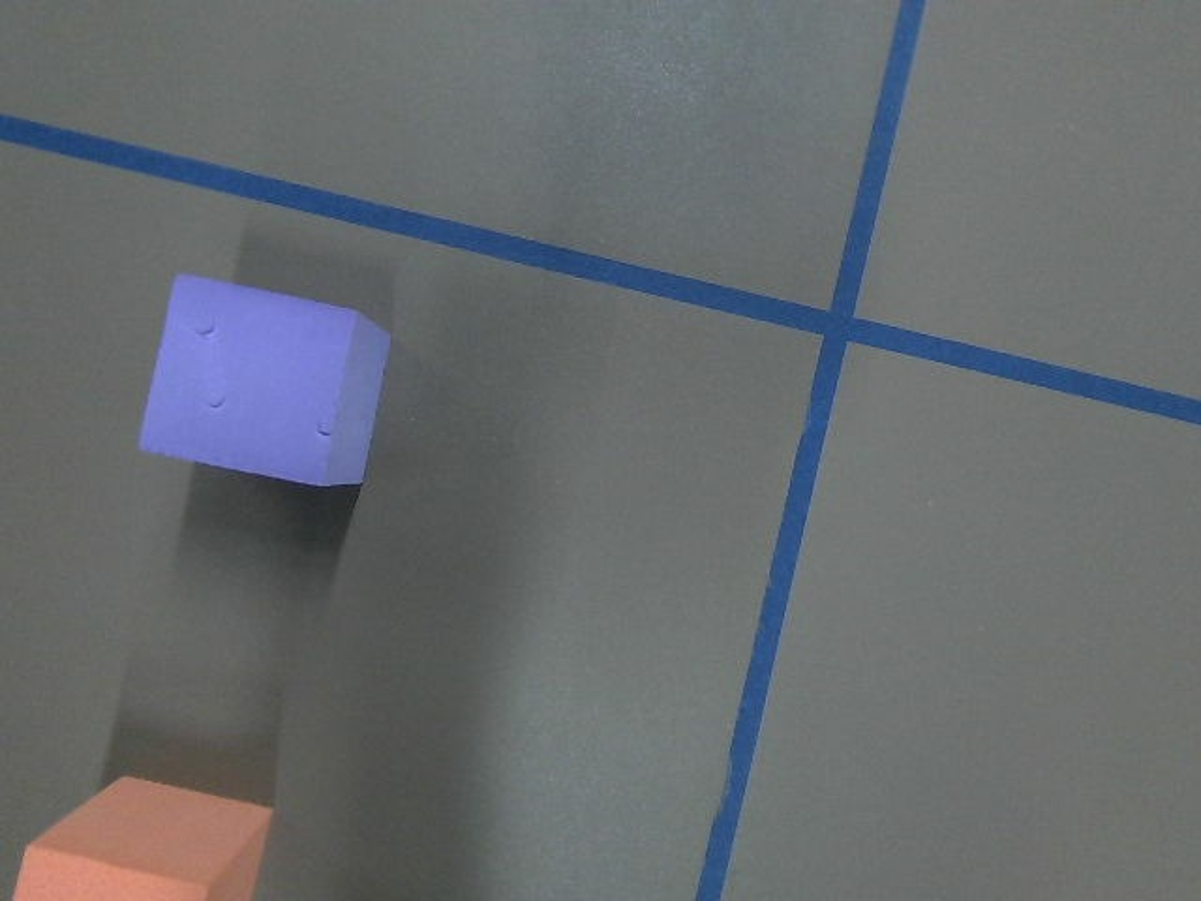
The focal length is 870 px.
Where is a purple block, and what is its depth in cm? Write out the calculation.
Pixel: (269, 380)
Opposite edges: (248, 472), (285, 296)
Size in the image = √((285 - 248)² + (472 - 296)²) = 180 px
True size ≈ 6.0 cm
Depth = focal length × true size / size in the image = 870 × 6.0 / 180 = 29.0 cm
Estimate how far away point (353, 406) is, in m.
0.310
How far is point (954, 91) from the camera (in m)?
0.359
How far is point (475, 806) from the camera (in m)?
0.348
